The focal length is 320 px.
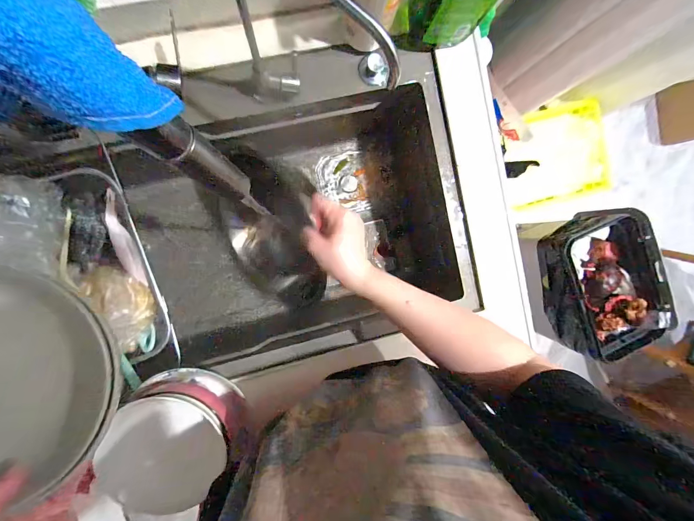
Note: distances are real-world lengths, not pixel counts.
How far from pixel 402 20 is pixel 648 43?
1073 millimetres

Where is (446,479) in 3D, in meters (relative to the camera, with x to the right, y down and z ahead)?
(0.065, 0.142, 0.205)

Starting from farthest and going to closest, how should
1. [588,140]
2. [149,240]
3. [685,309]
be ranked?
1. [685,309]
2. [588,140]
3. [149,240]

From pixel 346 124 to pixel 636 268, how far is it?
0.661 meters

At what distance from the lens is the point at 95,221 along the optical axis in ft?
1.588

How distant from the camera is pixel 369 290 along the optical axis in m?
0.383

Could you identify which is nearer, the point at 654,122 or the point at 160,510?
the point at 160,510

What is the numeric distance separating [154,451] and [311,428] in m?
0.235

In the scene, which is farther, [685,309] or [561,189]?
[685,309]

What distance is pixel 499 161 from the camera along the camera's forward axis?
497mm

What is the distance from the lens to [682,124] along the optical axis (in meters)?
1.231

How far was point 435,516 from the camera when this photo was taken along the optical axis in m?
0.187

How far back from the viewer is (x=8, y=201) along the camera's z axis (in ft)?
1.264

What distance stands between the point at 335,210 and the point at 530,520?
0.318 meters

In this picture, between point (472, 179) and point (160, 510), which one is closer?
point (160, 510)

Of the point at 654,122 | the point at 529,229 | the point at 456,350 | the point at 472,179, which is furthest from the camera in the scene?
the point at 654,122

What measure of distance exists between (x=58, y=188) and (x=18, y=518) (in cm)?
37.3

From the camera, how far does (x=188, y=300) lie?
64.9cm

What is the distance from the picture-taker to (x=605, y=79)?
1130mm

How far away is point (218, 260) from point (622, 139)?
164.6 cm

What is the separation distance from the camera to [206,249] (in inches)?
26.01

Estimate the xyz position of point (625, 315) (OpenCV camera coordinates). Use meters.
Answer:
(0.567, 0.112, 0.644)

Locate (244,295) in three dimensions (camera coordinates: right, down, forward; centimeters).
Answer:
(-22.1, 7.6, 68.6)
